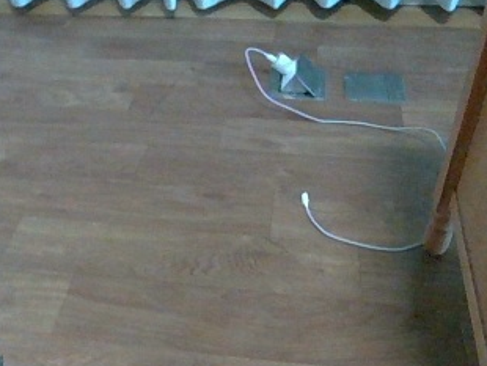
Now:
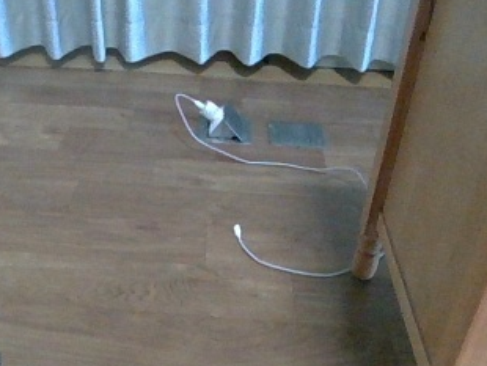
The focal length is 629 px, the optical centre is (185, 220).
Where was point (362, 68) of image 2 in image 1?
[450, 6]
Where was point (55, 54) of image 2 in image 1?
[126, 2]
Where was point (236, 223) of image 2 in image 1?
[304, 191]
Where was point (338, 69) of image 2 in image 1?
[425, 7]
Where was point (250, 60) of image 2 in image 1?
[328, 2]
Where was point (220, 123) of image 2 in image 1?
[293, 78]
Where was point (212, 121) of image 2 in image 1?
[285, 75]
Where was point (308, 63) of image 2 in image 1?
[391, 3]
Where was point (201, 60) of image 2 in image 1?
[276, 3]
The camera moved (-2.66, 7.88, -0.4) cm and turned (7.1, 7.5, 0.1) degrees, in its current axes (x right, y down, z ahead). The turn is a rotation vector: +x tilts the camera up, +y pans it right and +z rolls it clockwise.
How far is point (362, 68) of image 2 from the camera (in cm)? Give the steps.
Same point in image 1: (450, 6)
Lens distortion: small
With the camera's turn undone = (450, 6) rotated by (-7.1, -7.5, -0.1) degrees = (350, 97)
Disparity in y = 97 - 68 = 29 px
Pixels from centre = 97 - 220 = -123 px
Depth = (focal length · move down - pixels from centre · move ahead) / disparity = (629 · 7.88 - (-123) · (-0.4)) / 29 = (4956.52 - 49.2) / 29 = 4907.32 / 29 = 169.2 cm
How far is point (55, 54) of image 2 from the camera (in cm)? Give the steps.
Same point in image 1: (126, 2)
Lens distortion: small
With the camera's turn undone = (126, 2) rotated by (-7.1, -7.5, -0.1) degrees = (45, 83)
Disparity in y = 83 - 54 = 29 px
Pixels from centre = 83 - 220 = -137 px
Depth = (focal length · move down - pixels from centre · move ahead) / disparity = (629 · 7.88 - (-137) · (-0.4)) / 29 = (4956.52 - 54.8) / 29 = 4901.72 / 29 = 169.0 cm
